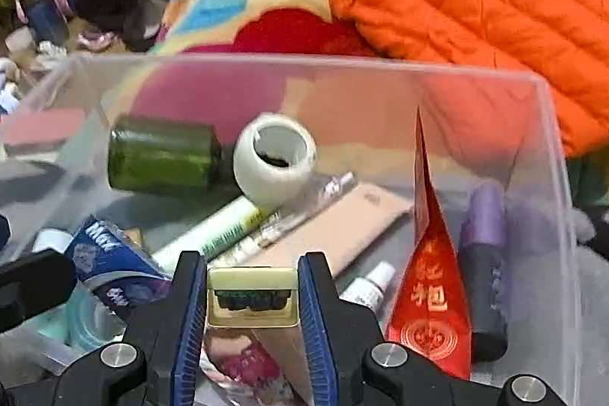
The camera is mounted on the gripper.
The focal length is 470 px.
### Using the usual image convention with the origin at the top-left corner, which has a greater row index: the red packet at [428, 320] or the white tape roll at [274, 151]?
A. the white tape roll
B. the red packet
B. the red packet

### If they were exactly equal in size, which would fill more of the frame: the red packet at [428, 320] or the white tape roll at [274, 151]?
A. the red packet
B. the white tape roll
A. the red packet

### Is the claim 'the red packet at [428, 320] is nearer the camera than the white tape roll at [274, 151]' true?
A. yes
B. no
A. yes

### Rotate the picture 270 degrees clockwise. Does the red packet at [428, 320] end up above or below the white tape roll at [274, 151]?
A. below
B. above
B. above

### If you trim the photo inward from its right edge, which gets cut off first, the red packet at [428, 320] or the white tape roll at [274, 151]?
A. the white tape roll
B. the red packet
B. the red packet

